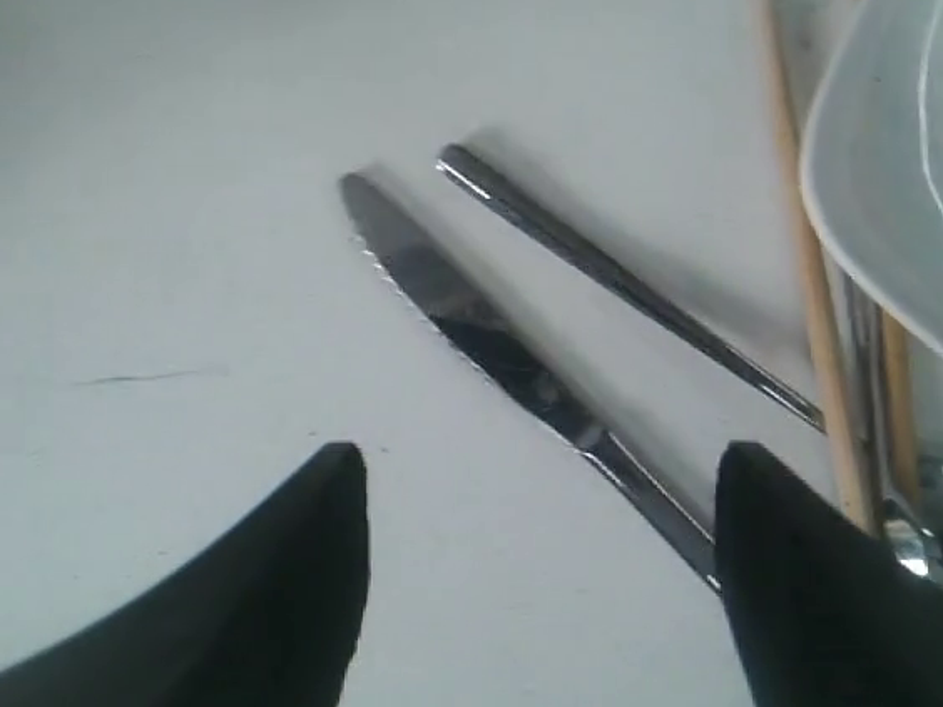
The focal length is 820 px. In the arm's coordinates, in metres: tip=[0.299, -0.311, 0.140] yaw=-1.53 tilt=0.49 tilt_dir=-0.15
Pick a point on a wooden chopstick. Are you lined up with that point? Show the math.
Wooden chopstick: at (853, 478)
Spot straight below the gripper: (497, 445)
Error right in the image ≈ 0.099 m
Error up in the image ≈ -0.009 m
Image right, in the arm's axes = (cos(yaw), sin(yaw)) = (cos(-1.53), sin(-1.53)) = (0.041, -0.999)
Image up, in the arm's axes = (-sin(yaw), cos(yaw)) = (0.999, 0.041)
Move = error right × image right + error up × image up = 0.099 × (0.041, -0.999) + (-0.009) × (0.999, 0.041) = (-0.005, -0.099) m
Goal = tip + move = (0.299, -0.311) + (-0.005, -0.099) = (0.294, -0.410) m
Length of the move = √((-0.005)² + (-0.099)²) = 0.099 m
Lined up (within 0.02 m)? 0.099 ≥ 0.02, so no
